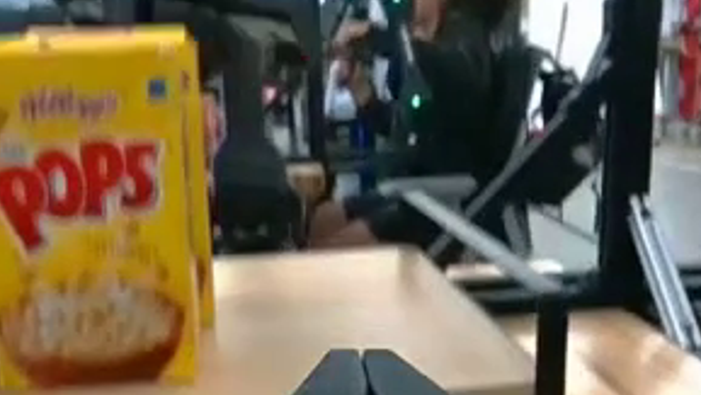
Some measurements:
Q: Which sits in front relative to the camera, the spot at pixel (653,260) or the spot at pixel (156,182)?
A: the spot at pixel (156,182)
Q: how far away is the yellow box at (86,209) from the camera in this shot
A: ~26.2 centimetres
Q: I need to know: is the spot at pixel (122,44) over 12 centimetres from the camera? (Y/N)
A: Y
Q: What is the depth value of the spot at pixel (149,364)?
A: ~27.4 centimetres
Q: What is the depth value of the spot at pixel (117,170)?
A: ~26.2 centimetres
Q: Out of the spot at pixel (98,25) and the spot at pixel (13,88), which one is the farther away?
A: the spot at pixel (98,25)
